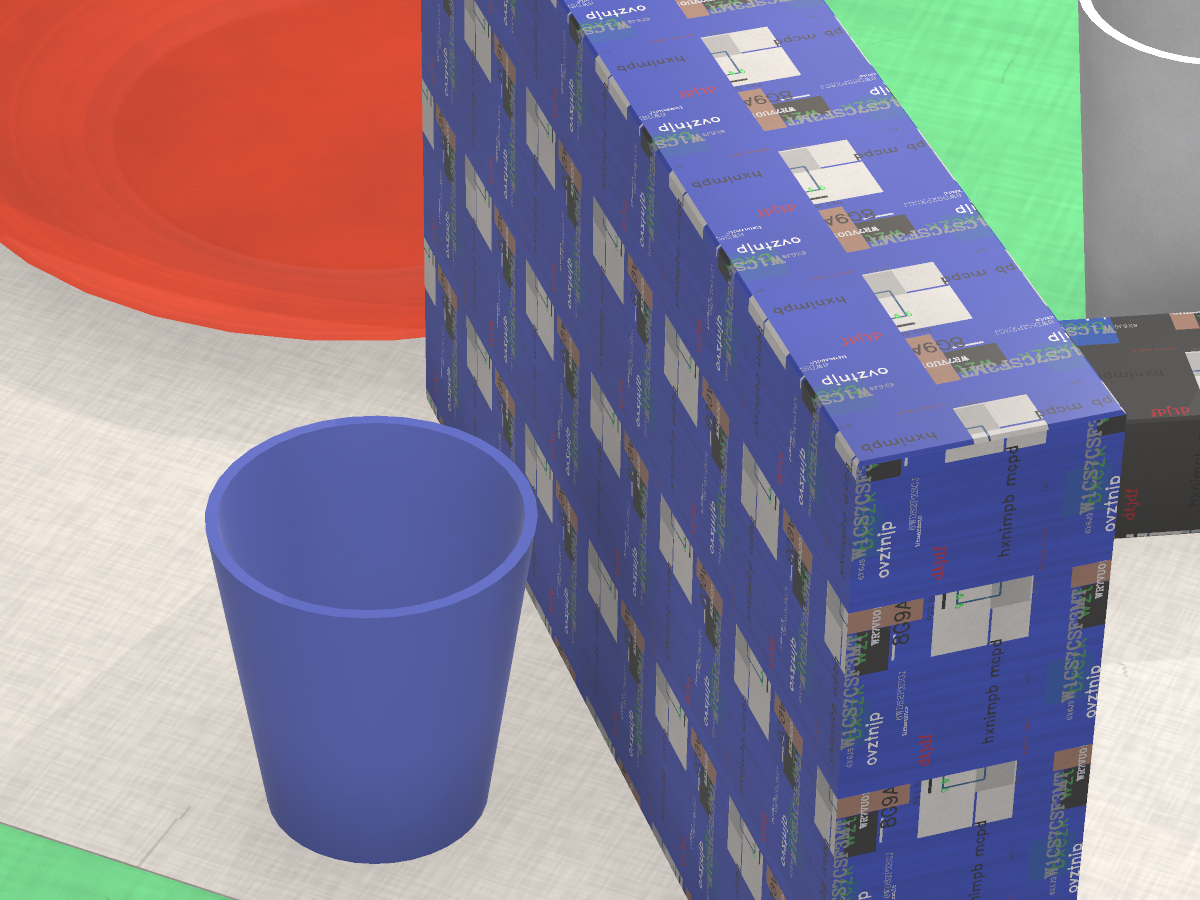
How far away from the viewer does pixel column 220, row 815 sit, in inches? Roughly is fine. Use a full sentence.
The estimated depth of pixel column 220, row 815 from the camera is 43 in.
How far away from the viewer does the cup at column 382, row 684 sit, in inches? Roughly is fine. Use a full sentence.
The estimated depth of the cup at column 382, row 684 from the camera is 41 in.
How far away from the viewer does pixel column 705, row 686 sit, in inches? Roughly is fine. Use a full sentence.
The estimated depth of pixel column 705, row 686 from the camera is 40 in.
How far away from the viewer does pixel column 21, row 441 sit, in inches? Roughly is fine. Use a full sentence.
The estimated depth of pixel column 21, row 441 from the camera is 48 in.
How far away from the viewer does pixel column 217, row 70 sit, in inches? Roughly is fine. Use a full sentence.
The estimated depth of pixel column 217, row 70 from the camera is 54 in.
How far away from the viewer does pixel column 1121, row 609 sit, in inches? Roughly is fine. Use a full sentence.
The estimated depth of pixel column 1121, row 609 from the camera is 46 in.
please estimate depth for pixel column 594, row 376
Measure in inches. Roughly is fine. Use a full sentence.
From where the picture was taken, pixel column 594, row 376 is about 42 in away.
